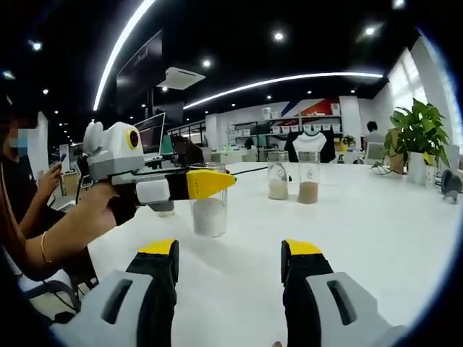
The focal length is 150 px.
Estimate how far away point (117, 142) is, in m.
0.13
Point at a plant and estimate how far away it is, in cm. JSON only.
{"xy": [348, 140], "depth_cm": 228.4}
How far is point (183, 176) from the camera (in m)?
0.14
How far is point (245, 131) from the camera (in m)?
5.58
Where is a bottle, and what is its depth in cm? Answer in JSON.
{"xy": [278, 157], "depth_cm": 35.7}
